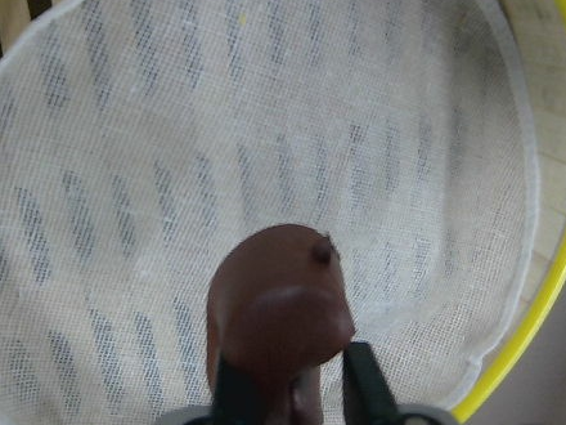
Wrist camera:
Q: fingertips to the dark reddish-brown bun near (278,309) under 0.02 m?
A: no
